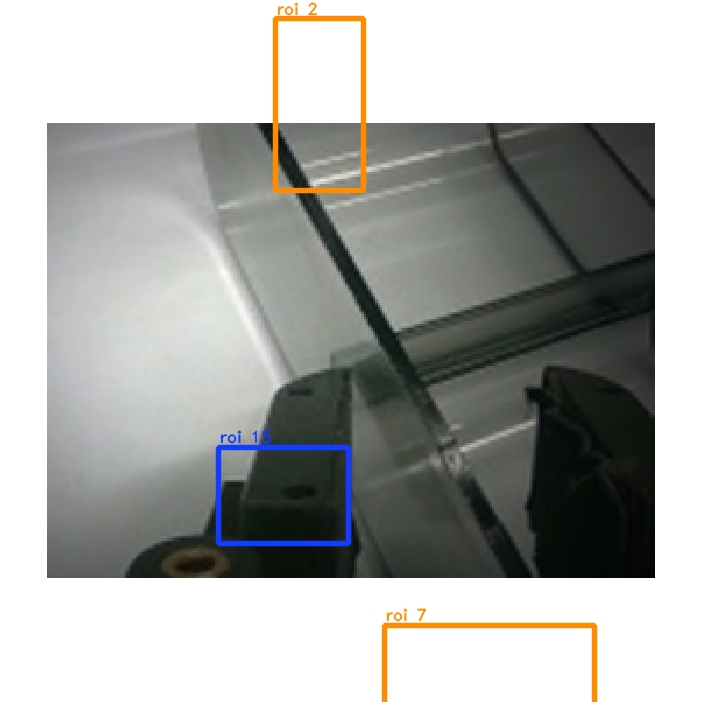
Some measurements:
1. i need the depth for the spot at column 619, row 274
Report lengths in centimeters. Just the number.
12.5
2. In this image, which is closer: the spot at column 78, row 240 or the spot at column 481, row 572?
spot at column 481, row 572
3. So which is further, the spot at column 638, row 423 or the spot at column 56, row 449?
spot at column 56, row 449
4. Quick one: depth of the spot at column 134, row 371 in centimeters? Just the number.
13.8
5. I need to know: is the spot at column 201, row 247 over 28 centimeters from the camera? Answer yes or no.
No.
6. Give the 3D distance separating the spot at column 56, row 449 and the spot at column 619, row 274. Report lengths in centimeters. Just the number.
9.2
